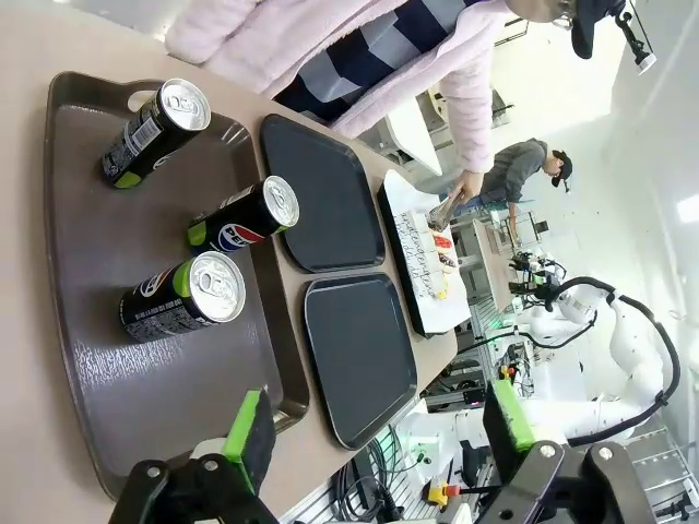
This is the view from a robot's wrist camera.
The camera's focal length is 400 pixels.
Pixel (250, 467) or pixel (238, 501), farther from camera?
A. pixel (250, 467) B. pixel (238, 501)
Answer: A
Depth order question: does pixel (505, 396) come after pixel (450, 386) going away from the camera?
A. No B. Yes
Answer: A
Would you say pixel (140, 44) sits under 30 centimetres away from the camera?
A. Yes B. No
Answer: B
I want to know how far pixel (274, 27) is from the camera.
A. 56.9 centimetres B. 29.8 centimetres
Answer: A
